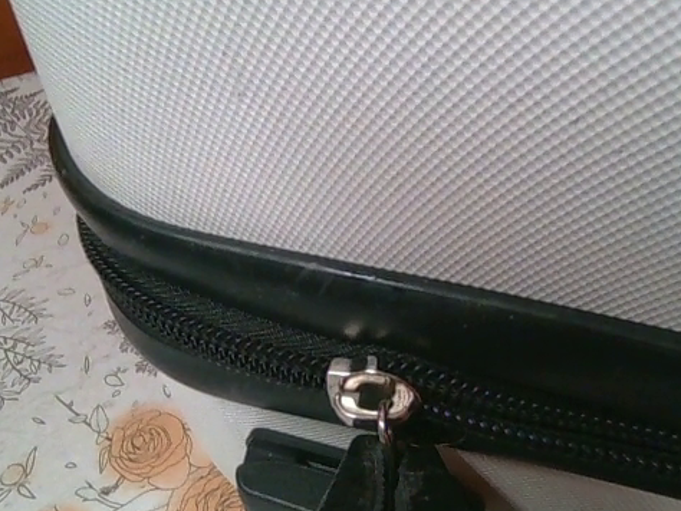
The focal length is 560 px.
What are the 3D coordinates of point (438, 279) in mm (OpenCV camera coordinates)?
(13, 3, 76)

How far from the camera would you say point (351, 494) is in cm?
6.9

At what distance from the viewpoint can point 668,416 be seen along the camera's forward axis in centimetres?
6.9

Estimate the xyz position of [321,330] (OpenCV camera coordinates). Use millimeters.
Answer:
(-3, 12, 86)

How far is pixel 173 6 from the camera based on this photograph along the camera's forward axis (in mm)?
68

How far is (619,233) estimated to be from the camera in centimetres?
6.2

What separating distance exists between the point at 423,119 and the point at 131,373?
0.621ft

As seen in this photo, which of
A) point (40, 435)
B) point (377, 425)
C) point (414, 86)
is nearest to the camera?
point (414, 86)

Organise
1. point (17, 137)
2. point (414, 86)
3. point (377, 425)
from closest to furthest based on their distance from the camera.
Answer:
point (414, 86) < point (377, 425) < point (17, 137)

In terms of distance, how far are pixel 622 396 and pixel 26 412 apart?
0.21 metres

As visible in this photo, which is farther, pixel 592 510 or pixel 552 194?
pixel 592 510

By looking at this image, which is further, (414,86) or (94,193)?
(94,193)

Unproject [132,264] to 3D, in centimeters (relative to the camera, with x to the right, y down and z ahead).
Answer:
(-3.5, 0.2, 9.8)

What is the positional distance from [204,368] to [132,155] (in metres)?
0.04

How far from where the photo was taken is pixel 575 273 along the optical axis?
0.07m

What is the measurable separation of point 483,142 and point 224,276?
4.5 centimetres

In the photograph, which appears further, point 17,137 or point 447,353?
point 17,137

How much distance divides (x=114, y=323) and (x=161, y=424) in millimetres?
57

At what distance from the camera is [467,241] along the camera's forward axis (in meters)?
0.07

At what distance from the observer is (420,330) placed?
7.9cm

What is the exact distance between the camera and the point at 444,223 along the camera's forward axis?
0.07 metres

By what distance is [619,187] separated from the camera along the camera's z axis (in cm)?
5.9

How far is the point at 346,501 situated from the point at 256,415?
43 millimetres
